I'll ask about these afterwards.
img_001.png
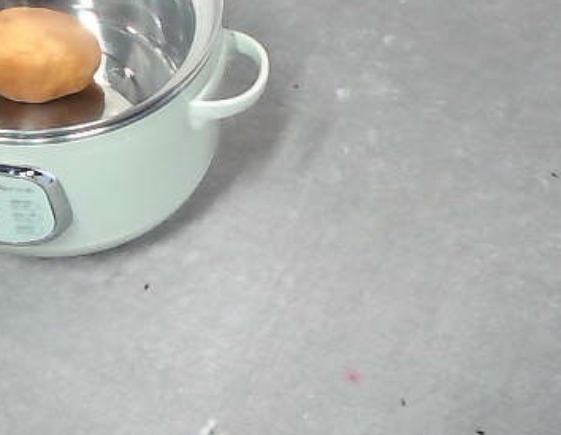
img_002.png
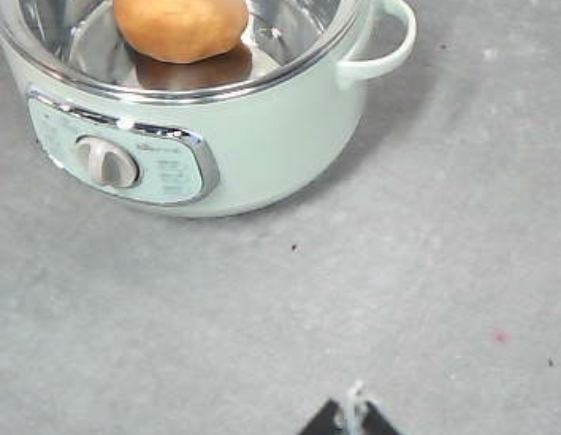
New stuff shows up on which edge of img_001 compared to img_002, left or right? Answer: right
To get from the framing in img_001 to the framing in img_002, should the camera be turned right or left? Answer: left
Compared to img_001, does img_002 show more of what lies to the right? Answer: no
